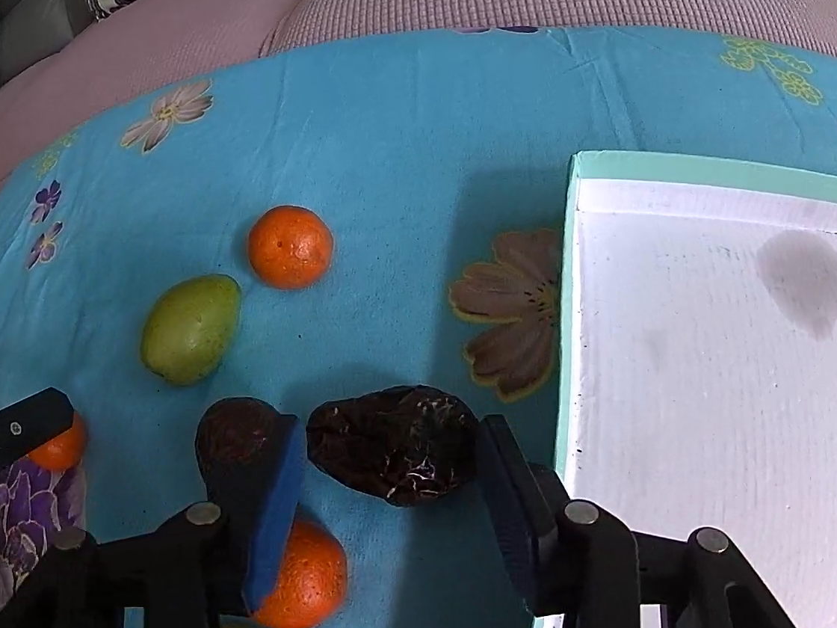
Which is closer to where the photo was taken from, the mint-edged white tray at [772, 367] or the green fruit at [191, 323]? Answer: the mint-edged white tray
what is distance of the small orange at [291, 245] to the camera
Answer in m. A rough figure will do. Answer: Depth: 0.18 meters.
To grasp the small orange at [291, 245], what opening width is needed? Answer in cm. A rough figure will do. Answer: About 4 centimeters, judging by the image.
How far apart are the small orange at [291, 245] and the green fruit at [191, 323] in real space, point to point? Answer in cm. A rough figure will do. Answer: approx 5 centimeters
